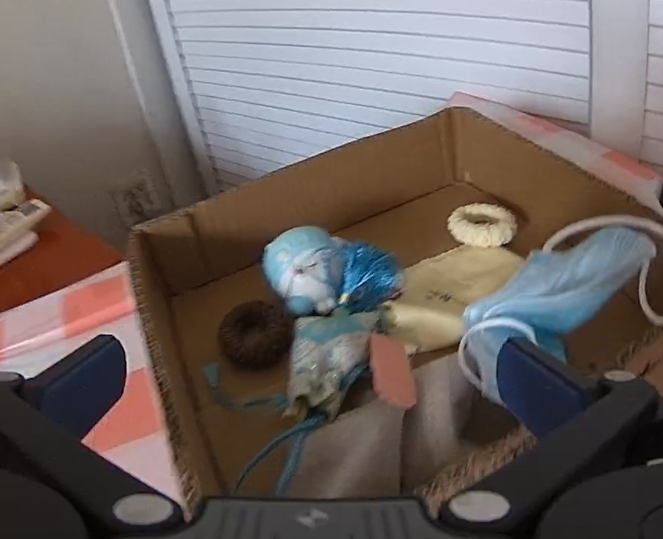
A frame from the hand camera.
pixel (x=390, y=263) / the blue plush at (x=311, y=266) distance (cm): 4.6
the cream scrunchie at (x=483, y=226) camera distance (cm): 35.4
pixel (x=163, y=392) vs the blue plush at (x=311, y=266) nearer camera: pixel (x=163, y=392)
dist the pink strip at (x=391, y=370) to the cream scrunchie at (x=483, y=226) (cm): 13.5
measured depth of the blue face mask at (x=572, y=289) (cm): 23.5
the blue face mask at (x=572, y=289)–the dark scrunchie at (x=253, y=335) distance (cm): 17.7
